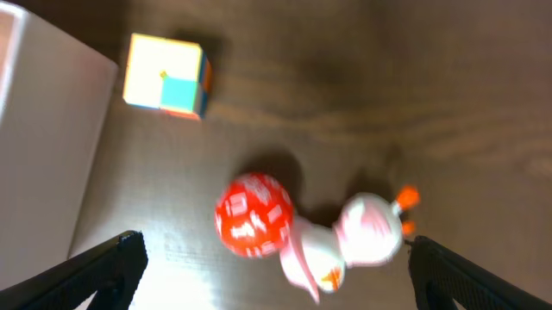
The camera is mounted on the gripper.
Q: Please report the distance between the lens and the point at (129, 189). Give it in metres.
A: Estimated at 0.252 metres.
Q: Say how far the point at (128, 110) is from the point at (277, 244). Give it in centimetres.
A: I'd say 17.6 centimetres.
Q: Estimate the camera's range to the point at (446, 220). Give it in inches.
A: 10.9 inches, roughly.
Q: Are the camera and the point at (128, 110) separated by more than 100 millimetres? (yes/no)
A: yes
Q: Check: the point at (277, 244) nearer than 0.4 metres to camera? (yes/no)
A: yes
